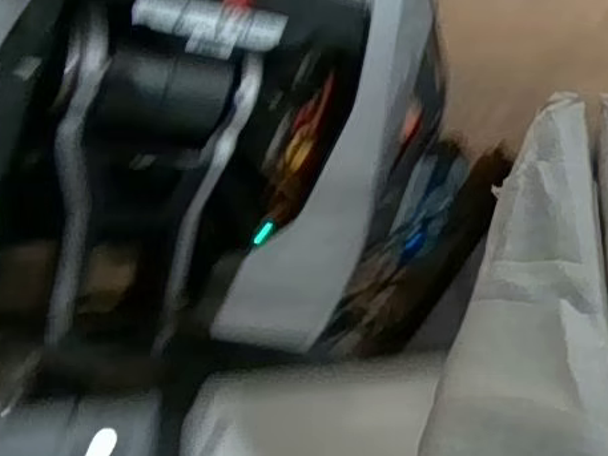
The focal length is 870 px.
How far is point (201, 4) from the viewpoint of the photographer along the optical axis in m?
0.767

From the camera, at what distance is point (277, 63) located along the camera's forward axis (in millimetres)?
842

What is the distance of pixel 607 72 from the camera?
55.77 inches

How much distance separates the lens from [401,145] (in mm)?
947

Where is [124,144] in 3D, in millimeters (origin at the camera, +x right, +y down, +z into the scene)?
(-158, -78, 850)

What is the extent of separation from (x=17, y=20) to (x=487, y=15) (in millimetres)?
709

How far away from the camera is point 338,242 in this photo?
986mm

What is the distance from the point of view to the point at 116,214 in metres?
0.891

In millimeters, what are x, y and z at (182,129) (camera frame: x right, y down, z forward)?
(-109, -93, 860)

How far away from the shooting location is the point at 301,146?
35.94 inches

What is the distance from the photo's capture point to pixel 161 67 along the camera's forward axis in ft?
2.641

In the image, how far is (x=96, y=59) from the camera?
77.2cm

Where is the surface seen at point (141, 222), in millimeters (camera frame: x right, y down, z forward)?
(-151, -6, 906)
